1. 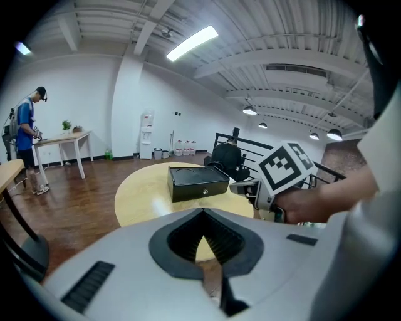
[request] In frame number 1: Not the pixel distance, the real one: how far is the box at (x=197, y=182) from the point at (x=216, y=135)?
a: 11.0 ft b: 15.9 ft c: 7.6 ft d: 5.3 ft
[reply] c
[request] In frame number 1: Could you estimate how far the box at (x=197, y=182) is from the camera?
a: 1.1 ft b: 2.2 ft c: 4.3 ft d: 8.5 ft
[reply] a
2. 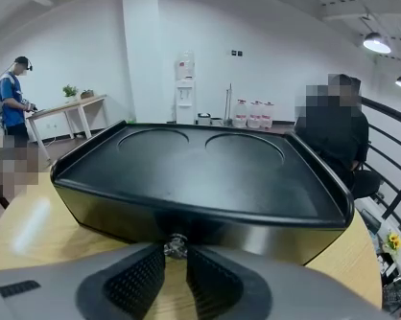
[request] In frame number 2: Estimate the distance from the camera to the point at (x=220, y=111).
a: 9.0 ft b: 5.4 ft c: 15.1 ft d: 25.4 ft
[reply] a
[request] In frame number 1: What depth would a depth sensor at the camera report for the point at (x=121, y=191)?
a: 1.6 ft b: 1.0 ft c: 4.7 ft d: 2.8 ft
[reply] b
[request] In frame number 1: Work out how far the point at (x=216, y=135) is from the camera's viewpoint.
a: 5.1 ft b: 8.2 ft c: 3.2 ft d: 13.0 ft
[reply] b
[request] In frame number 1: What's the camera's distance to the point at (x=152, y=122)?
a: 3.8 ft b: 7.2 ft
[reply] b
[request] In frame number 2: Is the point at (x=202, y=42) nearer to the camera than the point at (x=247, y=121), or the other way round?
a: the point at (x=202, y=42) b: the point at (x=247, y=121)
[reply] a
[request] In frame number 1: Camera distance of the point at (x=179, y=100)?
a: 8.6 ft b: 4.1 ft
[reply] a
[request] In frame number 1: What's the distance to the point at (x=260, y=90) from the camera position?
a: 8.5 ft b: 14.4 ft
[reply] a
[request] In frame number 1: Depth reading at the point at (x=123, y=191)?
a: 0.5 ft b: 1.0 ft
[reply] b
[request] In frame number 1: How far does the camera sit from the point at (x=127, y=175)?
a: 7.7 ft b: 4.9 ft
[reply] b
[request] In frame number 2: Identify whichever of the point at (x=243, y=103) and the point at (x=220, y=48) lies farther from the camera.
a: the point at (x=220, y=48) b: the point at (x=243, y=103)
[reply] b
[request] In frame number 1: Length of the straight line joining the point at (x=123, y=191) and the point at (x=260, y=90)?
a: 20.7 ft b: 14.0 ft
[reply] b
